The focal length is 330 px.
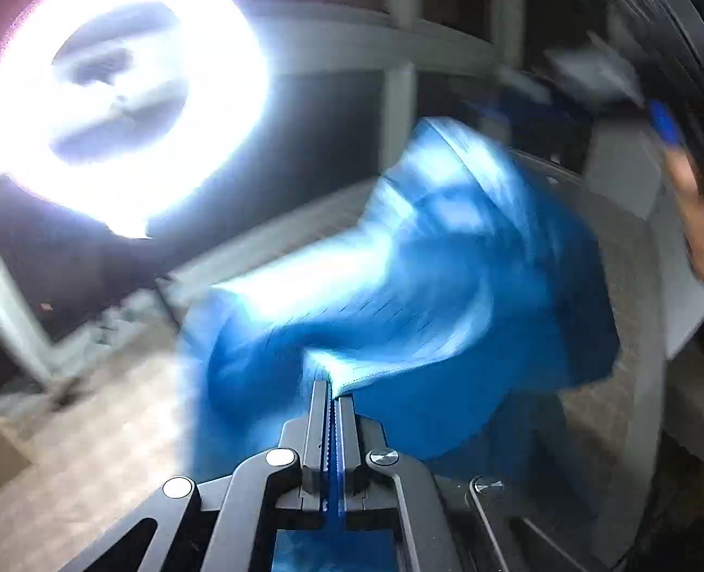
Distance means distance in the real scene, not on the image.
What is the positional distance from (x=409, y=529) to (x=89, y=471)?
1.507 ft

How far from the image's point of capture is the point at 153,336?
46.3 centimetres

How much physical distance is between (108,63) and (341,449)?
16.68 inches

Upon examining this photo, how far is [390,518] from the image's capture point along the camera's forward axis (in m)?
0.063

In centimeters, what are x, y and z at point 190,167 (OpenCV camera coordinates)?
(-17.7, -13.3, 32.3)

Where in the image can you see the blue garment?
(408, 282)

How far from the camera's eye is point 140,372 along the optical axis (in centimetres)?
41.0

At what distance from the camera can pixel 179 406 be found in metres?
0.377

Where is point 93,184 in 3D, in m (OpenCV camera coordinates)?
(-0.270, -0.111, 0.262)

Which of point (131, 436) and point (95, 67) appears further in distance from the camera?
point (131, 436)

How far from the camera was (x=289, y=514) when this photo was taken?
62 mm

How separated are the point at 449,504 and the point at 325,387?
0.061 metres

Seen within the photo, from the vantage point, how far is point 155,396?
38.2 centimetres

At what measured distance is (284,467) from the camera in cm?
6.9

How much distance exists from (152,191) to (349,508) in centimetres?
36.7

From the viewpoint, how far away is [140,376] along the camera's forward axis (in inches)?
15.91

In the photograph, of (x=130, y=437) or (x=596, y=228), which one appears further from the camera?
(x=596, y=228)

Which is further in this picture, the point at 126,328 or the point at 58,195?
the point at 126,328
